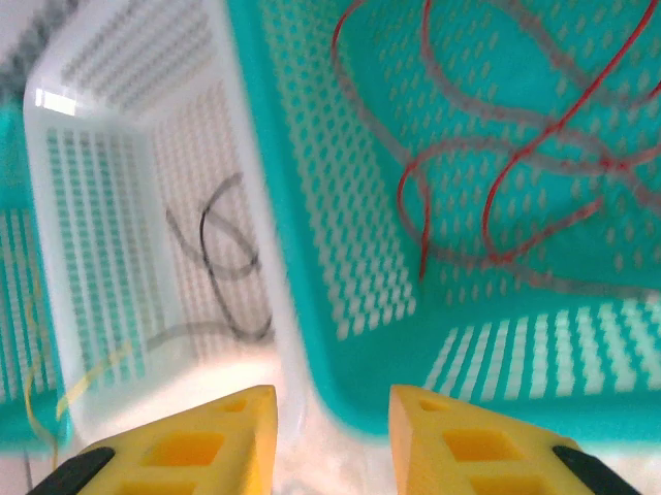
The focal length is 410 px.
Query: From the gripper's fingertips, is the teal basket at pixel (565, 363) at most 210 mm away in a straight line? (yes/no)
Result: yes
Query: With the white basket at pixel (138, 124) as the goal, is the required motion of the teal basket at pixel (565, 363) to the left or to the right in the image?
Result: left
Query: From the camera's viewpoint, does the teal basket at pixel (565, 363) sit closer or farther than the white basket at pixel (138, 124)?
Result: closer
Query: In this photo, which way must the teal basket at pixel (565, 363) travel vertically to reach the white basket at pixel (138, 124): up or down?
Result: up
